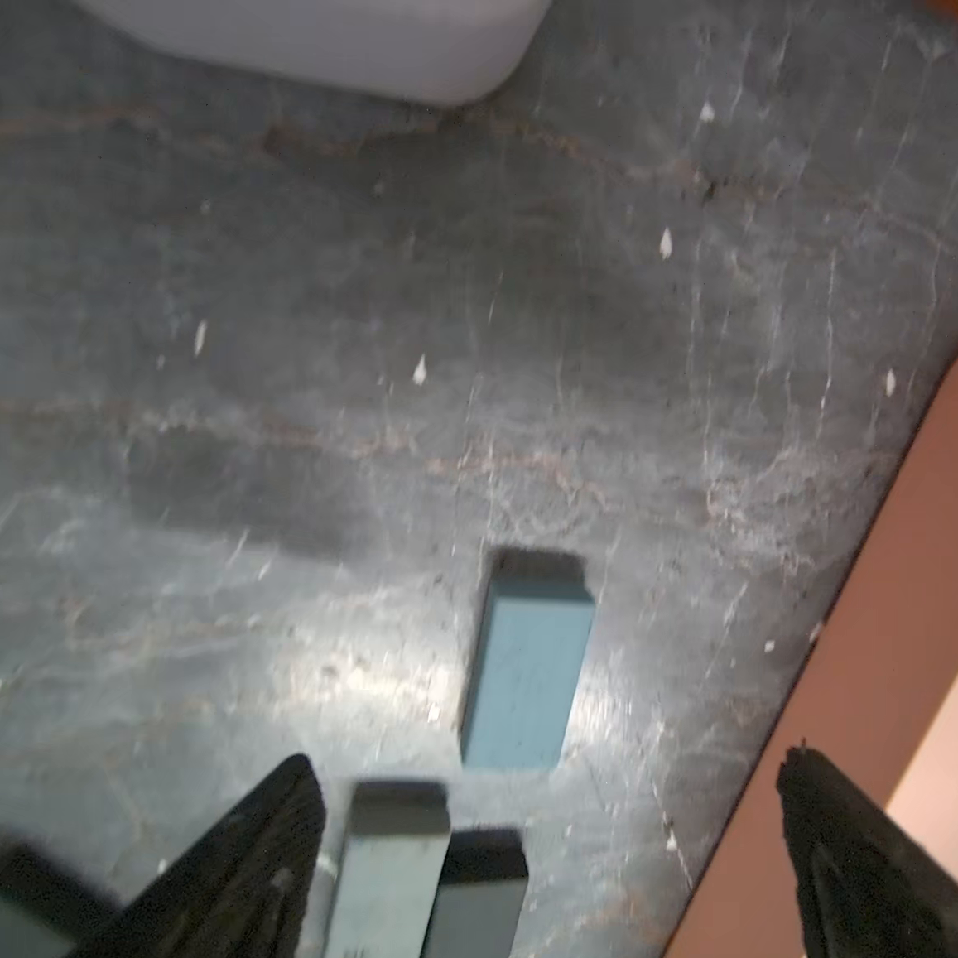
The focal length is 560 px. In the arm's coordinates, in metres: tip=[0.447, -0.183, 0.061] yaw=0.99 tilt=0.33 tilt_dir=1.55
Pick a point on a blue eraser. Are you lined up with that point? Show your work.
Blue eraser: pixel (535, 612)
Spot straight below the gripper: (510, 666)
Offset right in the picture ≈ 0.005 m
Offset up in the picture ≈ 0.012 m
Picture right, in the arm's axes = (cos(yaw), sin(yaw)) = (cos(0.99), sin(0.99)) = (0.549, 0.836)
Picture up, in the arm's axes = (-sin(yaw), cos(yaw)) = (-0.836, 0.549)
Move = offset right × picture right + offset up × picture up = 0.005 × (0.549, 0.836) + 0.012 × (-0.836, 0.549) = (-0.007, 0.011) m
Target = tip + move = (0.447, -0.183) + (-0.007, 0.011) = (0.440, -0.172) m
Length of the move = √((-0.007)² + 0.011²) = 0.013 m
Lined up (within 0.02 m)? 0.013 < 0.02, so yes
